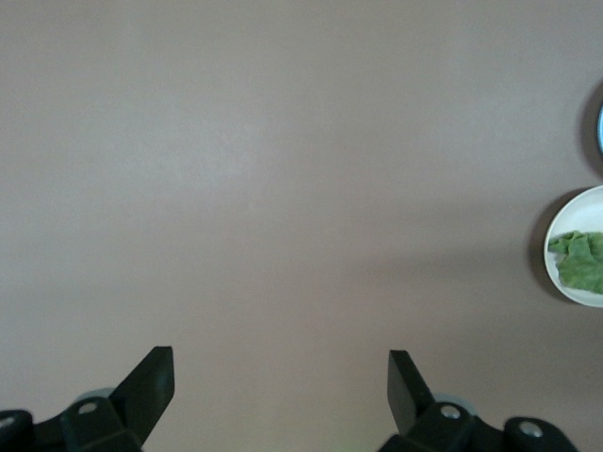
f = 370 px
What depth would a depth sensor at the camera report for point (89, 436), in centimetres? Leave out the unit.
9.1
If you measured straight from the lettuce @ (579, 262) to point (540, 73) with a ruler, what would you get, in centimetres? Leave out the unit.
30.6
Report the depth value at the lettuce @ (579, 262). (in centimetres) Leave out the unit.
58.4
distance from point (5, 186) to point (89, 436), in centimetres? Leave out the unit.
72.5
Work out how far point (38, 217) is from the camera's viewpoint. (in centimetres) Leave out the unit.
63.6
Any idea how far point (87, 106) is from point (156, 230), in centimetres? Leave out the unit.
23.3
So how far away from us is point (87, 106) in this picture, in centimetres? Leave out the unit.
60.3
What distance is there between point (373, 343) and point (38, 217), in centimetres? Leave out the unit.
63.0
